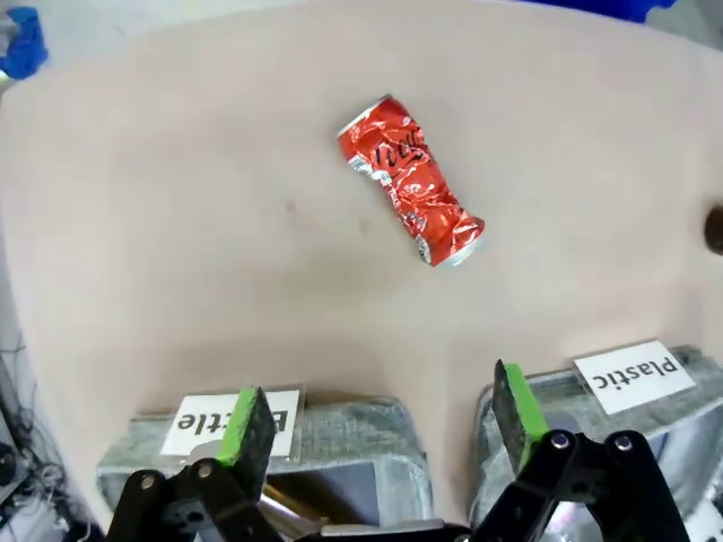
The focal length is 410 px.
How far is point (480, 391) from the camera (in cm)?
34.9
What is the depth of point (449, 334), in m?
0.34
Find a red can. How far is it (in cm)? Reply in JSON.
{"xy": [382, 143], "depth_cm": 26.0}
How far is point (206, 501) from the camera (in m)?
0.09
